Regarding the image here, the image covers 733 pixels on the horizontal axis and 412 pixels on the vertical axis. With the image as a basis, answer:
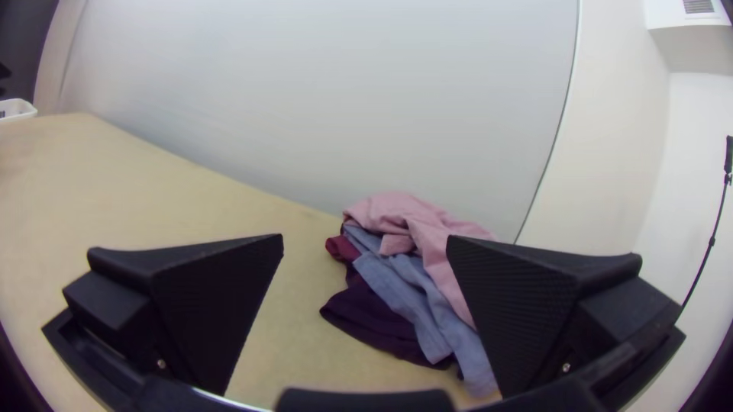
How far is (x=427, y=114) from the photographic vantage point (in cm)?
59.9

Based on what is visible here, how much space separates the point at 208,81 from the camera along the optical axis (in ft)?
1.764

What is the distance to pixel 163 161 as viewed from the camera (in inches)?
18.28

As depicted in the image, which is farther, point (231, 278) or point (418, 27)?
point (418, 27)

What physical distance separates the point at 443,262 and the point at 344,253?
0.146 m

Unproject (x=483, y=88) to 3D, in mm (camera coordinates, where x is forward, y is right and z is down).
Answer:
(596, 297, -221)

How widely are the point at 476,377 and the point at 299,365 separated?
0.527ft

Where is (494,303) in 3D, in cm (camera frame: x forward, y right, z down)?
(6.8, 4.0, 4.0)

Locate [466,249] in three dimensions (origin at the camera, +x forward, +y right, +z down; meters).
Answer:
(0.088, 0.036, 0.027)

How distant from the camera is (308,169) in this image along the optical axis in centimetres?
60.1

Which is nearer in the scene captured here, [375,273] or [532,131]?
[375,273]

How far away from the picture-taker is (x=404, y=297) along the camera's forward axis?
0.268 metres

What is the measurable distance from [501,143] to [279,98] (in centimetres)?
56.7

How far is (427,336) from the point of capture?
22.8 centimetres

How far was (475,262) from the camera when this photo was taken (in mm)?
81

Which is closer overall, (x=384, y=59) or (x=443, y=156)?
(x=384, y=59)

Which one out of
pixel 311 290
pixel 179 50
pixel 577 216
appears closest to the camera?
pixel 311 290

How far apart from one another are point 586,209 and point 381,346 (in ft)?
2.452

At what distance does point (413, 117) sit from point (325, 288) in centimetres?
43.1

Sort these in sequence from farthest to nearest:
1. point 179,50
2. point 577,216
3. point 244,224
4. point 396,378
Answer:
point 577,216, point 179,50, point 244,224, point 396,378

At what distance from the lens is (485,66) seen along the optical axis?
586mm

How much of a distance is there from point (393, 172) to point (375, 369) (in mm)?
462

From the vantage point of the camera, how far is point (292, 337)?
213 mm
